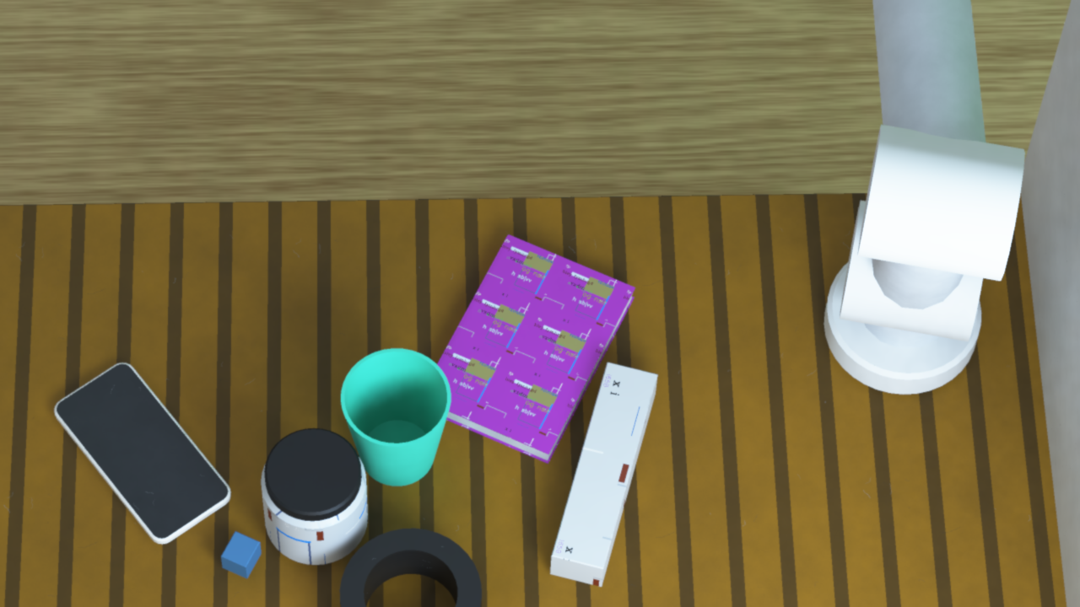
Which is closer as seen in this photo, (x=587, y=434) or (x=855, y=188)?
(x=587, y=434)

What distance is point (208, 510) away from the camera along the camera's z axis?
2.871m

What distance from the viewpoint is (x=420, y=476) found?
2893mm

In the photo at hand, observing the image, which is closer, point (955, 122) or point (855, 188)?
point (955, 122)

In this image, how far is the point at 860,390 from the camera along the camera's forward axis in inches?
116.07

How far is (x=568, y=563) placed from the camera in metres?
2.832

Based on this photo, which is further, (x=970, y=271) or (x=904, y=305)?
(x=904, y=305)

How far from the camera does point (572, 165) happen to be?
3.872 meters

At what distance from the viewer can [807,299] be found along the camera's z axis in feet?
9.807

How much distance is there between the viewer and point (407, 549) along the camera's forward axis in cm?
281.5

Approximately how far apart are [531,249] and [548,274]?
28mm

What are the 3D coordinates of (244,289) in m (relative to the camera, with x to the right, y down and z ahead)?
(-0.254, -0.012, 2.980)

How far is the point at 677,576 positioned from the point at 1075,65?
1.737ft

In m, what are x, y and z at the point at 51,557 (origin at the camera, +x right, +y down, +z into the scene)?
(-0.403, 0.210, 2.856)

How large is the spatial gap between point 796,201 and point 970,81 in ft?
1.345

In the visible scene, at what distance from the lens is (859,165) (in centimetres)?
388.1

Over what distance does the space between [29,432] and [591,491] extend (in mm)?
477
